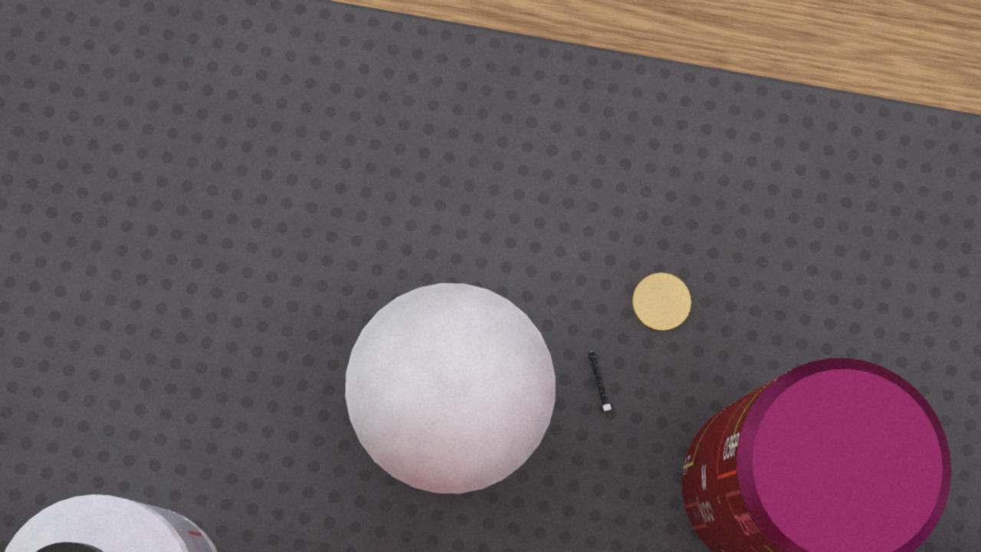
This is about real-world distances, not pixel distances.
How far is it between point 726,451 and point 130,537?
187 millimetres

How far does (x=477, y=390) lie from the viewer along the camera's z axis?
0.55 metres

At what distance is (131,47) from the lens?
0.65 m

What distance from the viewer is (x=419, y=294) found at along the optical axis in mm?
576

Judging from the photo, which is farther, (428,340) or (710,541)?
(710,541)

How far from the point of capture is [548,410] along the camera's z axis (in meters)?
0.58

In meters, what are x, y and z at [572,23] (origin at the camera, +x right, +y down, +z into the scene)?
(0.080, -0.244, 1.609)

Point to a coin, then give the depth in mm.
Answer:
(661,301), 633 mm

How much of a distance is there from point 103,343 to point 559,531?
0.18m

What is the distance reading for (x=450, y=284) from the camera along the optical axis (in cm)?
58.3

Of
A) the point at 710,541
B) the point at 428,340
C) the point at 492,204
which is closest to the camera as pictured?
the point at 428,340

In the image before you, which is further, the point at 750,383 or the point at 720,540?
the point at 750,383

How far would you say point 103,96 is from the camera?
2.106 ft

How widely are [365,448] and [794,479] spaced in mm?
155

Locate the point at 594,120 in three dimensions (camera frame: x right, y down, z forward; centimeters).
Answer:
(4.0, -6.0, 64.7)

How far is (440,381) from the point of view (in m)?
0.55

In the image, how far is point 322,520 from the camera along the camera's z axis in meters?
0.62

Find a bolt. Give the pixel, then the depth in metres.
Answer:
(599,384), 0.625 metres

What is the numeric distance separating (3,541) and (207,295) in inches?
4.59
